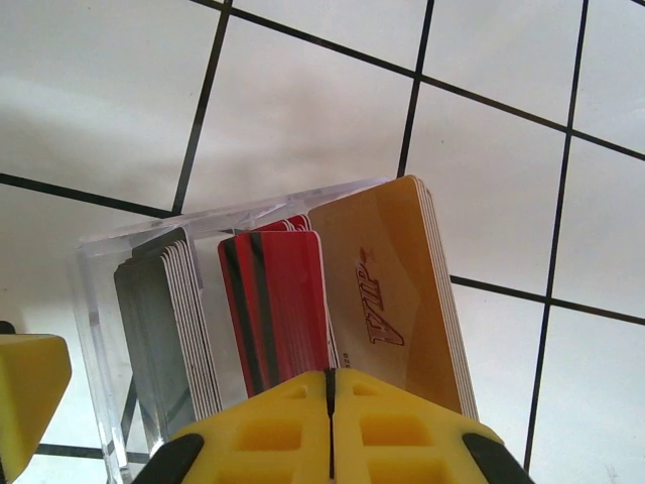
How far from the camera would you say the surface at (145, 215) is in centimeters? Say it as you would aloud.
seventeen centimetres
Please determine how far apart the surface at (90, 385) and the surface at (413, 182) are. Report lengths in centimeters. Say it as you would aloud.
fifteen centimetres
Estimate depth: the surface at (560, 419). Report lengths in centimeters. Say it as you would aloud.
twenty-two centimetres
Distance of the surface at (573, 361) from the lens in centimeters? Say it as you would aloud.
twenty-two centimetres
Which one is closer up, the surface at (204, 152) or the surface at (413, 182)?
the surface at (413, 182)
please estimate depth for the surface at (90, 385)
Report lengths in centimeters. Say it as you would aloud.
sixteen centimetres
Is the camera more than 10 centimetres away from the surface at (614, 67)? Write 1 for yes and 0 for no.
1
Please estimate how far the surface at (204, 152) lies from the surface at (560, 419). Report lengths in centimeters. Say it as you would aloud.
twenty-three centimetres
